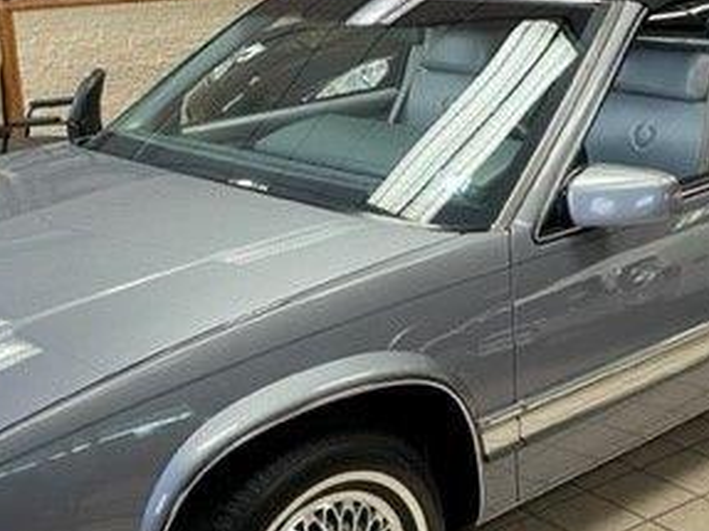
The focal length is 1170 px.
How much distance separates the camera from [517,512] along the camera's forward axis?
9.73 ft

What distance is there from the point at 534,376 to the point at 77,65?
5.51 metres

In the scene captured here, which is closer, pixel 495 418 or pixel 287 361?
pixel 287 361

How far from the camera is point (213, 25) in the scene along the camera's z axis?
25.6 ft

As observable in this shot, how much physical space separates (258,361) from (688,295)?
44.4 inches

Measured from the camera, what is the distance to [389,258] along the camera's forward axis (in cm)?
207

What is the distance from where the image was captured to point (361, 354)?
6.49 feet

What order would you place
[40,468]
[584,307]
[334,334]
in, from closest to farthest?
[40,468], [334,334], [584,307]

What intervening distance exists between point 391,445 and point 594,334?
0.52 meters

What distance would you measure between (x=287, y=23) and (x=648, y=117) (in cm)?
92

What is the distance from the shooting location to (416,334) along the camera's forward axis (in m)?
2.05

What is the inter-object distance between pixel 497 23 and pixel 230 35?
0.82 m

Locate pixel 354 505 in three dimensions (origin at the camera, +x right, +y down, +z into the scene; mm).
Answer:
(-1, 425, 2096)

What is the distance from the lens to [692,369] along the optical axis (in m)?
2.66

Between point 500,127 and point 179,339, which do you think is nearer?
point 179,339

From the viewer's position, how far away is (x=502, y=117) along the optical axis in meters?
2.37

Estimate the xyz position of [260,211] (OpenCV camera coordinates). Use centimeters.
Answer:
(-19, -11, 231)

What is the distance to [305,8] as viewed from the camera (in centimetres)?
298

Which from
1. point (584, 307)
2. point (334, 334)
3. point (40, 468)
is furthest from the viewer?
point (584, 307)

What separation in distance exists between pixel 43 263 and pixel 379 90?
3.10 feet

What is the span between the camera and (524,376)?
226 cm

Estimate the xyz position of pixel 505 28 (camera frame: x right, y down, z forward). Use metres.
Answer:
(0.32, -0.51, 2.55)

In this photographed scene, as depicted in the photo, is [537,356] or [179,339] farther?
[537,356]
